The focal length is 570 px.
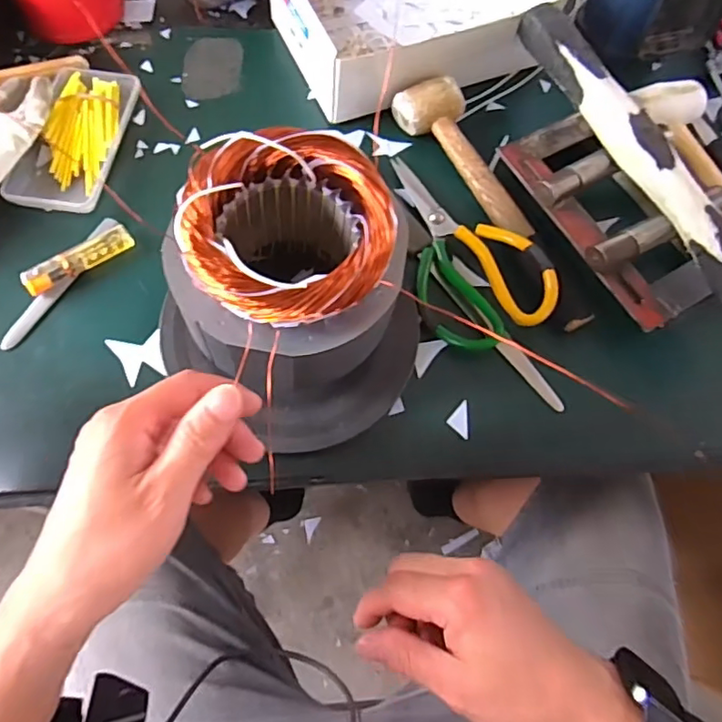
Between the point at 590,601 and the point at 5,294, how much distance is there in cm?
57.1

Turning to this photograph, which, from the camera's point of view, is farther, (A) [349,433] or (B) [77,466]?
(A) [349,433]

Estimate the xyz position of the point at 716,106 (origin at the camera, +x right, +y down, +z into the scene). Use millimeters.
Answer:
(367, -266, 577)

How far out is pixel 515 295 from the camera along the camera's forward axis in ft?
1.514

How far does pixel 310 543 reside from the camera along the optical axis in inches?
44.73

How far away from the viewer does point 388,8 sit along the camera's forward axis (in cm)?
54.0

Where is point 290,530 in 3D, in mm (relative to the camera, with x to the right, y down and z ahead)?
(-137, 310, 1139)

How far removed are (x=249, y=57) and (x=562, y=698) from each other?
579 millimetres

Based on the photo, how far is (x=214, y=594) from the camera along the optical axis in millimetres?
568

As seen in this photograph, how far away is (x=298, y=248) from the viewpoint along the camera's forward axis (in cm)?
45.1

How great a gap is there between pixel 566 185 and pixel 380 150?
0.171 m

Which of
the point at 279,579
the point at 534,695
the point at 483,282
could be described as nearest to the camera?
the point at 534,695

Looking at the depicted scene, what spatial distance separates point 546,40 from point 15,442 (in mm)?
532

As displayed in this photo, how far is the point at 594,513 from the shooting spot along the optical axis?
0.583m

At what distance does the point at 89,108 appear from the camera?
1.606 ft

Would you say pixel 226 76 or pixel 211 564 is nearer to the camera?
pixel 226 76

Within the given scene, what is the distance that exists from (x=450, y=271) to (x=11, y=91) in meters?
0.436

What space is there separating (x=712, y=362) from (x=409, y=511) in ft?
2.416

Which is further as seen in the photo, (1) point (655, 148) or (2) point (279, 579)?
(2) point (279, 579)

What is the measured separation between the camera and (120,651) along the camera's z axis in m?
0.515

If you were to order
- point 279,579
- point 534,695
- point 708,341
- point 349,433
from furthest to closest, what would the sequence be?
point 279,579 → point 708,341 → point 349,433 → point 534,695

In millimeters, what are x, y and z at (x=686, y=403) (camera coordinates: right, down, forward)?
(300, 34, 559)

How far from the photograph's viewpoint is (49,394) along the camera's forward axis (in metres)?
0.417
